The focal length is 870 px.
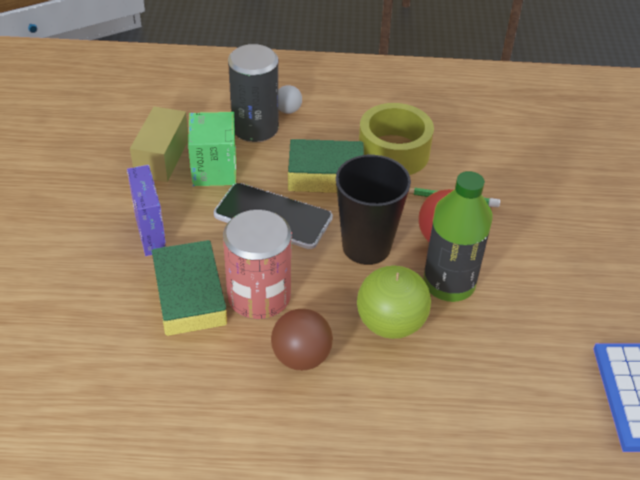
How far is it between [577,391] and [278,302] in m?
0.341

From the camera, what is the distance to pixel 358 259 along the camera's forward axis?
3.463 feet

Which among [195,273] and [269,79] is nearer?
[195,273]

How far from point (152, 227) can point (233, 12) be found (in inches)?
83.53

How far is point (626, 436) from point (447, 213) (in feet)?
0.964

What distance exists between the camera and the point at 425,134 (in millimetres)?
1161

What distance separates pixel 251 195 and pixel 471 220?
31.7 centimetres

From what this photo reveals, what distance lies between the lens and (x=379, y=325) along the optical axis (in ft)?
3.100

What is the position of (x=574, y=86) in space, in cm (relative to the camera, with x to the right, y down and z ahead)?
(38.7, -23.3, 132.5)

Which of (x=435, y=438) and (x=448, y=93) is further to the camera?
(x=448, y=93)

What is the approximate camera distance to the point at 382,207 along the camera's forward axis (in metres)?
0.974

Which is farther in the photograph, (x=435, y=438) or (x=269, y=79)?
(x=269, y=79)

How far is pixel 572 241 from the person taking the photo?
1098 millimetres

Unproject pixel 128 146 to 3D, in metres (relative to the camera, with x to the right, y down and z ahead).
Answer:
(-0.264, -0.129, 1.200)

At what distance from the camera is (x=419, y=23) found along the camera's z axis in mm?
2989

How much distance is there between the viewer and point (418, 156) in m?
1.158

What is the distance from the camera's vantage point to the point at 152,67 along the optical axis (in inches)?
52.28
